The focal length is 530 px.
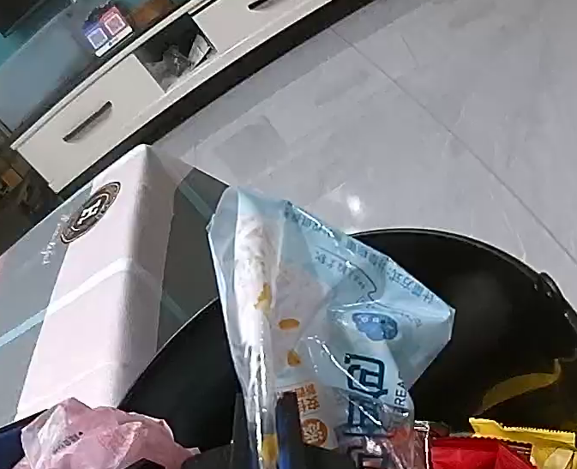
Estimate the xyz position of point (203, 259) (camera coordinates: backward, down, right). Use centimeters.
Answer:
(-47.9, 2.2, -7.8)

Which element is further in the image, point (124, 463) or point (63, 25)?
point (63, 25)

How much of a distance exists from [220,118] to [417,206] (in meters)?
0.996

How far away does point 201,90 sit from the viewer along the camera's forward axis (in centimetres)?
184.0

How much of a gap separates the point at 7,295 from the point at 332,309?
0.461 metres

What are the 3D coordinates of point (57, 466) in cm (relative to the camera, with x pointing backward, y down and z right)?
(-13.9, 7.0, -7.1)

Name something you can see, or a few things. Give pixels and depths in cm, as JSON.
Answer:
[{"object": "pale blue snack bag", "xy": [327, 335], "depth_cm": 11.6}]

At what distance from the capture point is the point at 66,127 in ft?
5.839

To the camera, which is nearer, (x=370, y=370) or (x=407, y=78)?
(x=370, y=370)

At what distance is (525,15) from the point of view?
3.779ft

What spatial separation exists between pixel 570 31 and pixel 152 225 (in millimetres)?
1046

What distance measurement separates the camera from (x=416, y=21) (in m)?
1.441

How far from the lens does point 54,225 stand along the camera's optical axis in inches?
20.94

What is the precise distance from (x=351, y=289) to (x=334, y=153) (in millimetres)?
1053

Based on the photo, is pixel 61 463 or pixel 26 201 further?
pixel 26 201

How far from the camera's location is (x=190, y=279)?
1.417 feet

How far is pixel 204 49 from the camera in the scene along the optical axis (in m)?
1.787

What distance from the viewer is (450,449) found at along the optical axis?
201 millimetres
